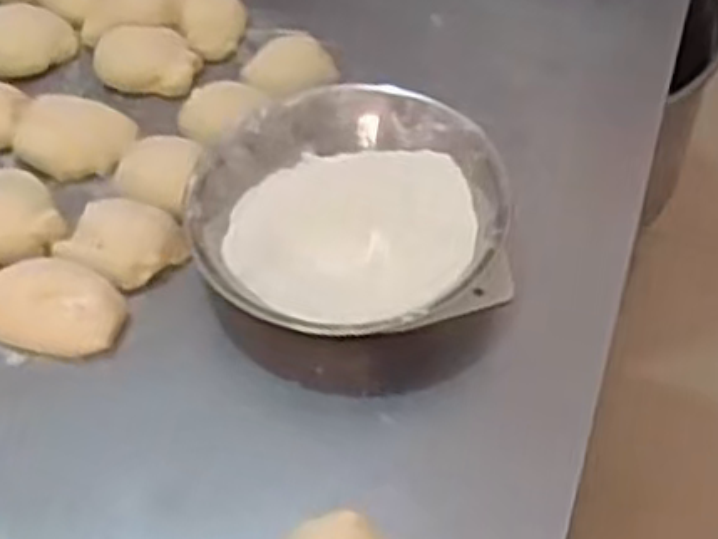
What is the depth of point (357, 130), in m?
0.650
